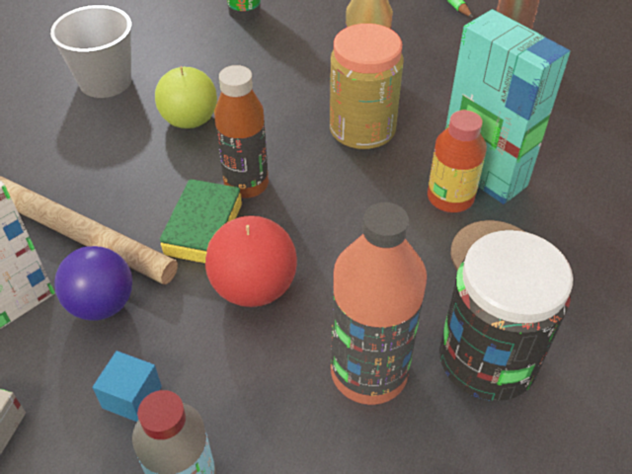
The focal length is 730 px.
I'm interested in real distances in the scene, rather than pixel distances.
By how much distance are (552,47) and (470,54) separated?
0.245 feet

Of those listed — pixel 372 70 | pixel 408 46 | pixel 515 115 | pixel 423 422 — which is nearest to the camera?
pixel 423 422

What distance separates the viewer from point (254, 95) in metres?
0.696

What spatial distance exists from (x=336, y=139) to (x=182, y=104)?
17.5 cm

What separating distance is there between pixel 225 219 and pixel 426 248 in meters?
0.200

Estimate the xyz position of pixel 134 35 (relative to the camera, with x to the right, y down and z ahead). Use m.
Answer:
(-0.238, -0.266, 0.961)

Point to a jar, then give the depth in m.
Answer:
[365,85], 0.744 m

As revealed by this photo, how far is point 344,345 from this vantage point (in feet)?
1.854

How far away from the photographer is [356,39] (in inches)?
29.59

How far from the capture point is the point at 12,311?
66.2 cm

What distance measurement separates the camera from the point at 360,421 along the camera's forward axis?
60.6cm

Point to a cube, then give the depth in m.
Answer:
(125, 384), 0.587 m

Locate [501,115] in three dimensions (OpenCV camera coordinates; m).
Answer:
(0.177, -0.117, 0.699)

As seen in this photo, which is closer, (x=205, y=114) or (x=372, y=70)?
(x=372, y=70)

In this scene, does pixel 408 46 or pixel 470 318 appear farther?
pixel 408 46

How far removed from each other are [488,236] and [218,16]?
58.3 centimetres

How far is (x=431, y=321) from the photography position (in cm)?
67.0

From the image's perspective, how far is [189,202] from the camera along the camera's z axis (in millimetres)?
732

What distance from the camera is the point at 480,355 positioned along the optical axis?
0.569 m
